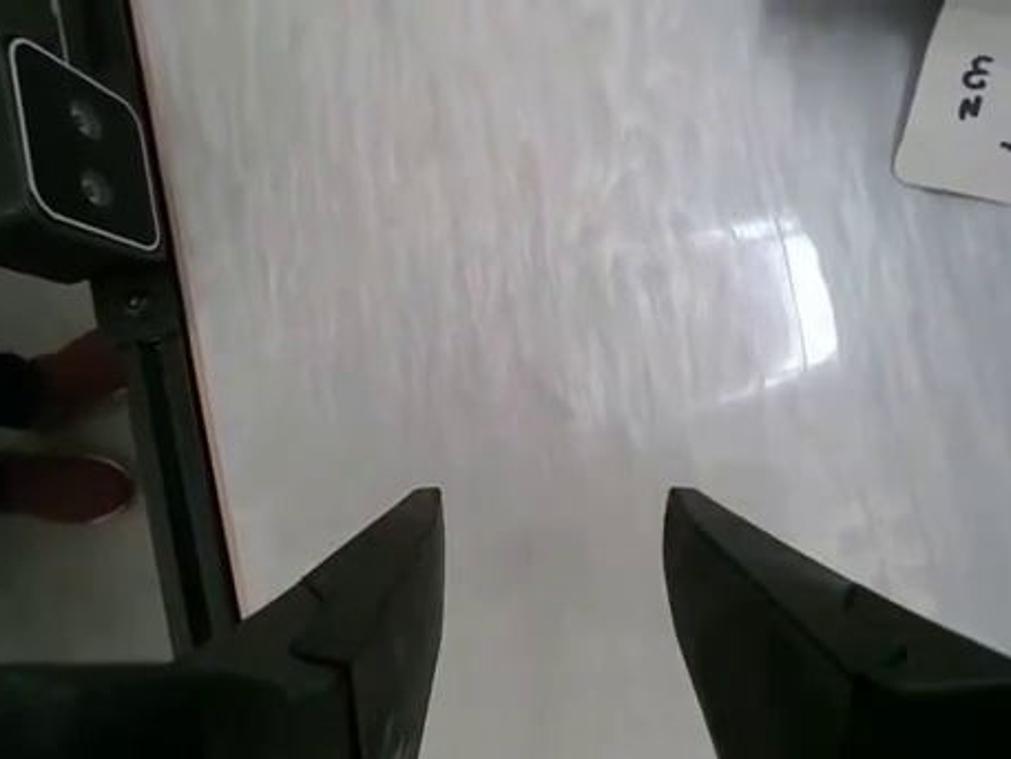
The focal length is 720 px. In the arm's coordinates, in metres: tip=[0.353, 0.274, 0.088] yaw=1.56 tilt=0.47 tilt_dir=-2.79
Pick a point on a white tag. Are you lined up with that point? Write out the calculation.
White tag: at (1009, 54)
Spot straight below the gripper: (579, 493)
Gap right in the image ≈ 0.113 m
Gap up in the image ≈ 0.115 m
Image right, in the arm's axes = (cos(yaw), sin(yaw)) = (cos(1.56), sin(1.56)) = (0.011, 1.000)
Image up, in the arm's axes = (-sin(yaw), cos(yaw)) = (-1.000, 0.011)
Move = gap right * image right + gap up * image up = 0.113 * (0.011, 1.000) + 0.115 * (-1.000, 0.011) = (-0.114, 0.114) m
Goal = tip + move = (0.353, 0.274) + (-0.114, 0.114) = (0.239, 0.388) m
Distance to move = sqrt((-0.114)^2 + 0.114^2) = 0.161 m
Lined up (within 0.02 m)? 0.161 >= 0.02, so no
